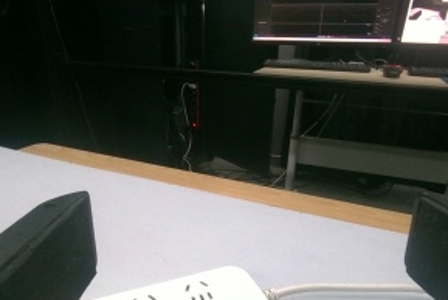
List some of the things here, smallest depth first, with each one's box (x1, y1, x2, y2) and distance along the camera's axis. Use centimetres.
- computer mouse: [383, 65, 405, 78], 130.9 cm
- black keyboard: [264, 59, 370, 73], 149.4 cm

